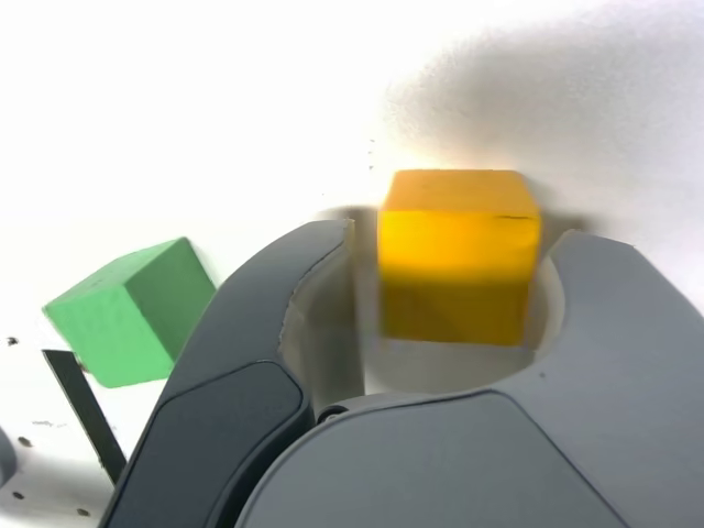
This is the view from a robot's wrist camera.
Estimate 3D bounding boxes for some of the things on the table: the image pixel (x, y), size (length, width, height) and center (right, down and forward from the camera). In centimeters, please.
1. yellow cube: [458, 250]; [3.7, 3.5, 4.9]; [2.9, -0.7, 12.7] cm

